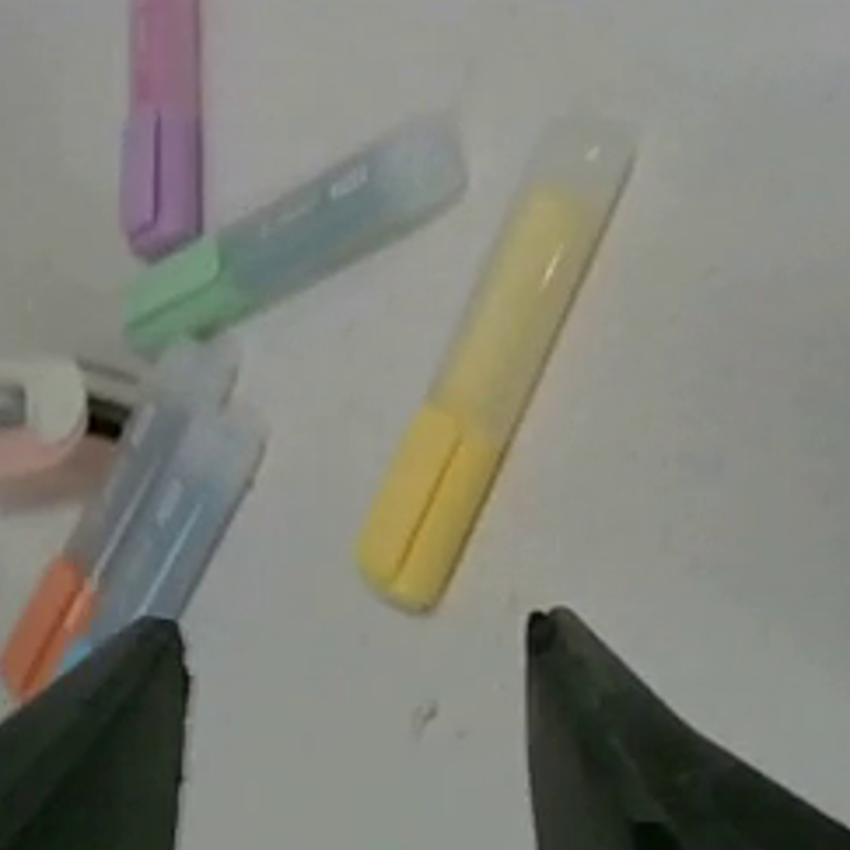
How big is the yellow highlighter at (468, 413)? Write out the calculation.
Actual size ≈ 12.2 cm
Edge pixels: (386, 598), (599, 119)
Size in the image = sqrt((599 - 386)^2 + (598 - 119)^2) = 524 px
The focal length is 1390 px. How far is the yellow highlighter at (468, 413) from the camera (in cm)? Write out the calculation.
Depth = focal length * actual size / size in the image = 1390 * 12.2 / 524 = 32.4 cm
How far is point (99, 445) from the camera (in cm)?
40.0
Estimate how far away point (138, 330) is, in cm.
40.0
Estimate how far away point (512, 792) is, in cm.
30.1
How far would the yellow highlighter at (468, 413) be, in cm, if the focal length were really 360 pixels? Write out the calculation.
Depth = focal length * actual size / size in the image = 360 * 12.2 / 524 = 8.4 cm
